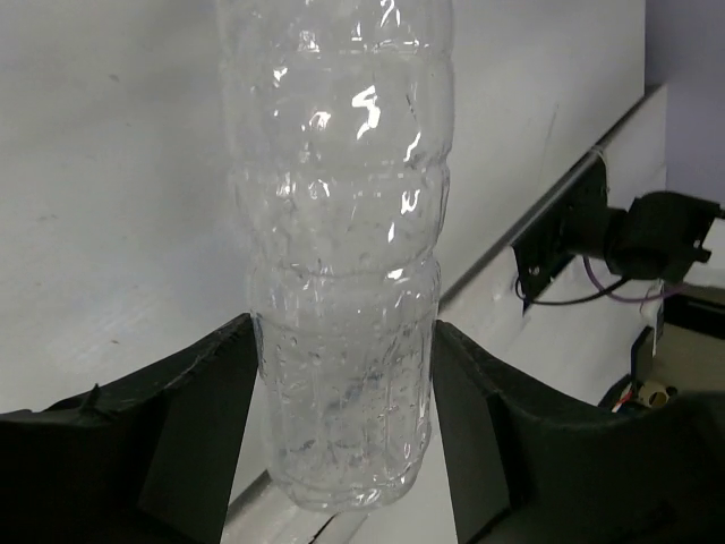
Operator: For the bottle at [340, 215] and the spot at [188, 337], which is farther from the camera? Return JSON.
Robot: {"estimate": "spot at [188, 337]"}
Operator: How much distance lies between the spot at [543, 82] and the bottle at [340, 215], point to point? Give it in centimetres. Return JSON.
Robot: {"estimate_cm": 40.8}
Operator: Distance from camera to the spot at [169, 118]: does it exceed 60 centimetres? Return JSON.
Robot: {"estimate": false}
